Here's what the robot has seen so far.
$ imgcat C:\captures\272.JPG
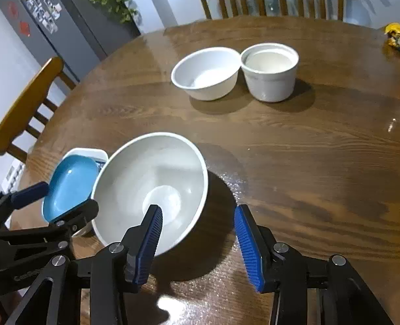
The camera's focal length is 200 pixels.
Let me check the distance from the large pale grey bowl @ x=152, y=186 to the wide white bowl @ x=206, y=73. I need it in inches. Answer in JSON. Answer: {"estimate_in": 8.9}
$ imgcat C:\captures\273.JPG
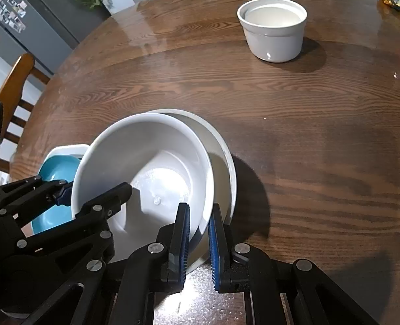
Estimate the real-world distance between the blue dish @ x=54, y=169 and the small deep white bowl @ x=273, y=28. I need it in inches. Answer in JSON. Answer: {"estimate_in": 13.7}
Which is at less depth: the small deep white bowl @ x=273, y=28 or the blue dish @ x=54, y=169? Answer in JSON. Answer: {"estimate": "small deep white bowl"}
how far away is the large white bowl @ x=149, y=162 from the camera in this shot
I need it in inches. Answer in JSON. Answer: {"estimate_in": 6.9}
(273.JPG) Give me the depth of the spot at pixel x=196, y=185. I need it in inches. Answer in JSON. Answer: {"estimate_in": 6.1}
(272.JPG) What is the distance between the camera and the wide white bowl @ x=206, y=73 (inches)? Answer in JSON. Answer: {"estimate_in": 13.6}
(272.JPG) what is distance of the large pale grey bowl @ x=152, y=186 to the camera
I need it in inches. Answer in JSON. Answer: {"estimate_in": 10.4}
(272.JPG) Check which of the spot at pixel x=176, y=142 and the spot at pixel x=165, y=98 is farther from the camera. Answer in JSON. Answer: {"estimate": "spot at pixel x=165, y=98"}
